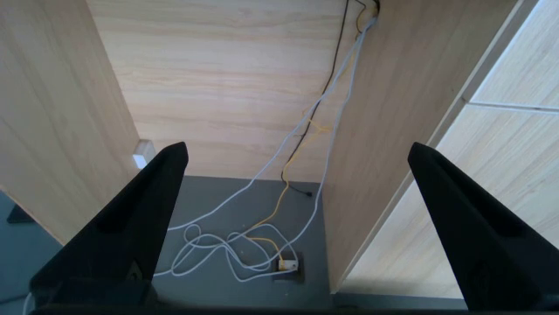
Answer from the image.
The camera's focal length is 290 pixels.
Not the pixel distance, the real one: how far is the grey floor at (218, 197) from the point at (368, 283) in centimeters? No need to be exact. Leave out the unit.
61

What's the distance to the small plug block at (286, 262) from the camera position in centimeters? No need to be exact. Leave out the unit.
100

Give the depth of the grey floor at (218, 197) relative to the camera. Measure in centimeters. No need to be exact. Leave out the unit.
113

depth of the point at (437, 31)
Measure in centimeters. No need to be exact. Leave out the unit.
44

Work out which of the point at (284, 227) and the point at (391, 133) is closer to the camera.
point at (391, 133)

How much distance lies between the point at (70, 119) and the small plug block at (286, 262), point to point in centimeters? No need to be exact. Leave out the unit.
75

